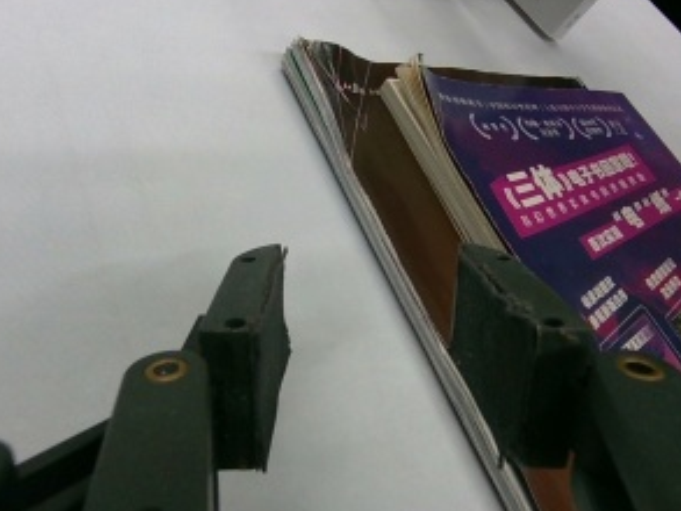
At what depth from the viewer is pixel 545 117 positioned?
242mm

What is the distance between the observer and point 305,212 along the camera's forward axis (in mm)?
168

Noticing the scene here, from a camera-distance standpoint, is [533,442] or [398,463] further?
[398,463]

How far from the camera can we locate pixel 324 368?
141 mm

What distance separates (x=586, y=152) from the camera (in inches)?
9.58

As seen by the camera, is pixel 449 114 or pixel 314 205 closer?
pixel 314 205

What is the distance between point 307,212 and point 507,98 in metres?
0.126

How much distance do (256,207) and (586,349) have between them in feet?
0.366

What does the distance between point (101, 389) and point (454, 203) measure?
131 mm

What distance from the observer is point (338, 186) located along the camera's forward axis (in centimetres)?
18.2

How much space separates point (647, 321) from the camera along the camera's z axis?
0.635 ft

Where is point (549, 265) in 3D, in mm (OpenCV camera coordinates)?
(75, 4, 182)

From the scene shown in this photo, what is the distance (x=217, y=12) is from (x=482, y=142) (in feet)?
0.399

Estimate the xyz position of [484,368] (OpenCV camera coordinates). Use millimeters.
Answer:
(25, 20, 89)

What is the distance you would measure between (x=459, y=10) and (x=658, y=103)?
182 mm

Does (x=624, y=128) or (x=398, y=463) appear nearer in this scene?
(x=398, y=463)

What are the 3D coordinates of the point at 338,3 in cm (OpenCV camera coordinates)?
(-0.1, -12.7, 25.1)

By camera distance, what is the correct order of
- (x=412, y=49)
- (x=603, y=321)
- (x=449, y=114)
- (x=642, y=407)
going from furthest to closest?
(x=412, y=49) → (x=449, y=114) → (x=603, y=321) → (x=642, y=407)

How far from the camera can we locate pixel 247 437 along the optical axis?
7.4cm

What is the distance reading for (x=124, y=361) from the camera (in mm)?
119

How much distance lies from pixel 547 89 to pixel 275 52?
0.470 ft

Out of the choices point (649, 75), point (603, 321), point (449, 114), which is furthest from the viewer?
point (649, 75)

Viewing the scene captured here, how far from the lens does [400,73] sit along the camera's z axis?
201mm
